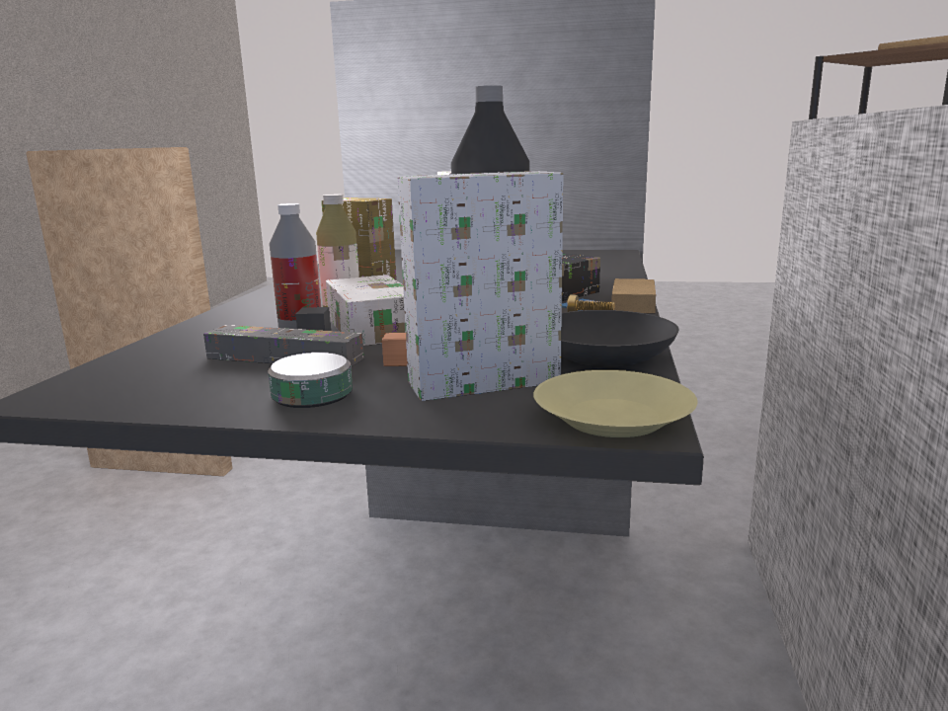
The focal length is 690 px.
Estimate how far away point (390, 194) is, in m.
1.725
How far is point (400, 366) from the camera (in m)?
0.820
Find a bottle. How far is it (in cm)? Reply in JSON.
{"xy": [293, 267], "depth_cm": 96.8}
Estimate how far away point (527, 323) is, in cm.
71.8
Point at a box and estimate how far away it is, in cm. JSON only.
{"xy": [634, 295], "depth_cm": 104.0}
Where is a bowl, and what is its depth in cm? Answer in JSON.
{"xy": [613, 334], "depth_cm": 88.6}
